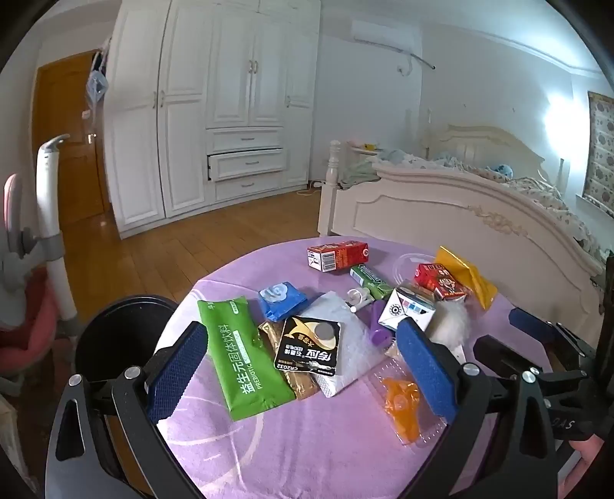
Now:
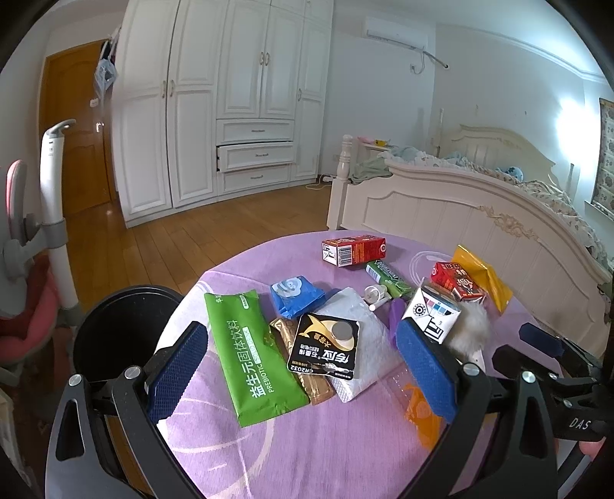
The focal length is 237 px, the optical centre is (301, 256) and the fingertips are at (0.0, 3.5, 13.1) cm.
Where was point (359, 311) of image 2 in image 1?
[341, 313]
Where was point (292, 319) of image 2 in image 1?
[278, 322]
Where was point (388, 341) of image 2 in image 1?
[369, 340]
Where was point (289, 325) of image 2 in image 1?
[275, 327]
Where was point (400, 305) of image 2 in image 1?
[381, 306]
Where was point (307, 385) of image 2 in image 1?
[293, 381]
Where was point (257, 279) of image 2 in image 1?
[246, 286]
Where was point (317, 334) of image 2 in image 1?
[301, 335]
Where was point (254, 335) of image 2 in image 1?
[243, 338]
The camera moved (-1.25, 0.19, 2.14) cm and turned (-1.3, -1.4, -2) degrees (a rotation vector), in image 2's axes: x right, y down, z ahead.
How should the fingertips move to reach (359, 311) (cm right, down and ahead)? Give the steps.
In image 1: (341, 313)
Lens distortion: too large to triangulate
Depth by eye ≈ 24.5 cm
Right of the camera ≈ 6.3 cm
Down from the camera ≈ 5.9 cm
From the fingertips = (right, down, depth) − fingertips = (6.3, 5.9, 24.5) − (0.0, 3.5, 13.1) = (6.3, 2.4, 11.4) cm
Between the fingers? no
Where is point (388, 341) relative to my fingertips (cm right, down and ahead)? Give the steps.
In image 1: (369, 340)
Lens distortion: too large to triangulate
Depth by eye ≈ 22.8 cm
Right of the camera ≈ 9.3 cm
Down from the camera ≈ 9.1 cm
From the fingertips = (right, down, depth) − fingertips = (9.3, 9.1, 22.8) − (0.0, 3.5, 13.1) = (9.3, 5.6, 9.7) cm
Between the fingers? no
